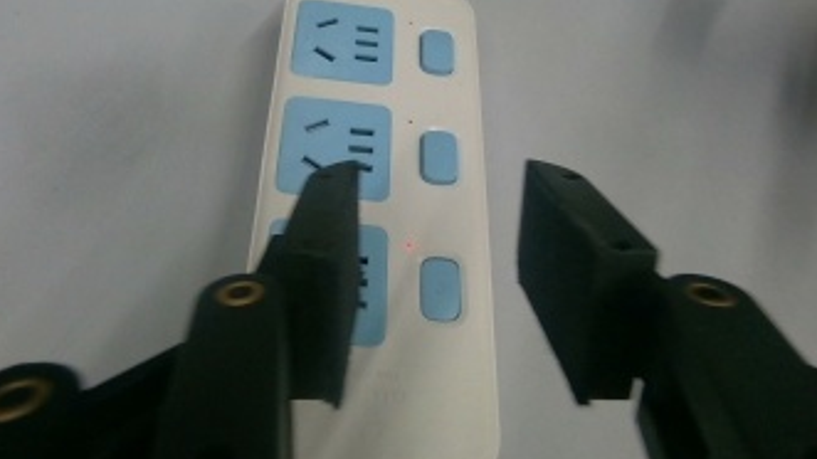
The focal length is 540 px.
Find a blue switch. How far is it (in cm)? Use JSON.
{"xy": [440, 275], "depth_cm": 15.3}
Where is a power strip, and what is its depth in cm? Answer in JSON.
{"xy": [376, 87], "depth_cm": 17.8}
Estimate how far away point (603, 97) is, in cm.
22.8
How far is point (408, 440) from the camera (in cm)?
13.4
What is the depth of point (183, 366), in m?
0.06
